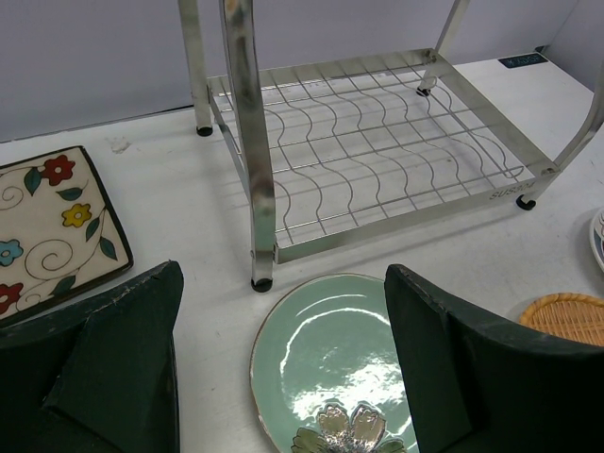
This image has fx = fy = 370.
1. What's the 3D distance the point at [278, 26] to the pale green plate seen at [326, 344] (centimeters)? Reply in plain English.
The 3D distance between the point at [278, 26] and the pale green plate seen at [326, 344] comes to 46.1 cm.
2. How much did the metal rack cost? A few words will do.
Can't tell from the photo.
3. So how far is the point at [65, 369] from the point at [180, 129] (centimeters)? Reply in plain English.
A straight line from the point at [65, 369] to the point at [180, 129] would be 50.7 cm long.
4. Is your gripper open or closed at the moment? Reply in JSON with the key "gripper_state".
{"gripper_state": "open"}
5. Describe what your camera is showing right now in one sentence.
Between my two dark gripper fingers, I see a white surface with a metal wire rack, a pale green plate with a flower design, a square floral-patterned piece on the left, and part of a woven item and a dish on the right.
